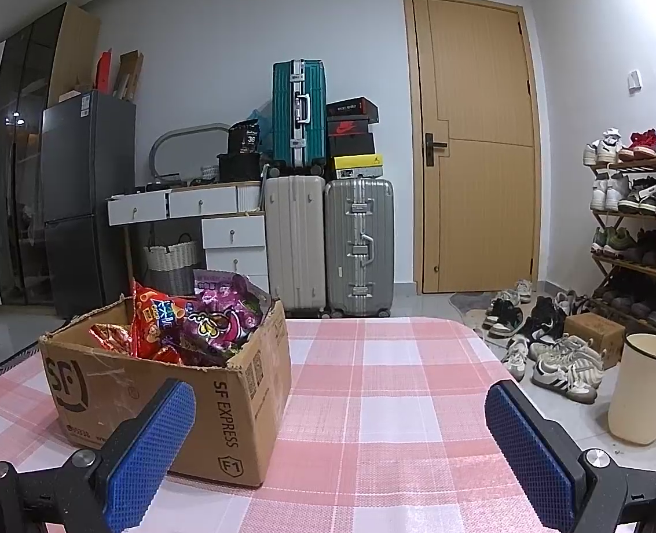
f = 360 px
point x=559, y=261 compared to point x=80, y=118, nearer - Point x=80, y=118.
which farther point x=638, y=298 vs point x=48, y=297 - Point x=48, y=297.
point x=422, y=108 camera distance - 2.47 meters.
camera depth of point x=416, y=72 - 2.43 meters.
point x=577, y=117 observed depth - 2.02 meters.
